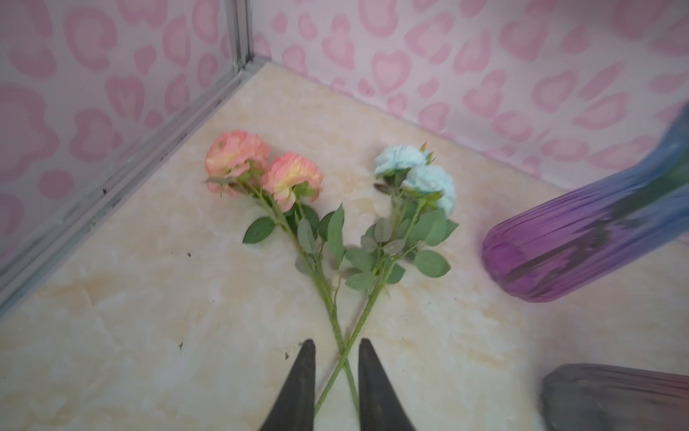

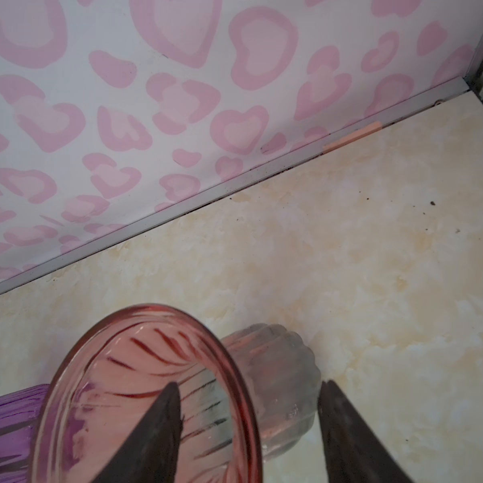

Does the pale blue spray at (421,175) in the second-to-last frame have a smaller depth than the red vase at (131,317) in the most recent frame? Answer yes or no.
no

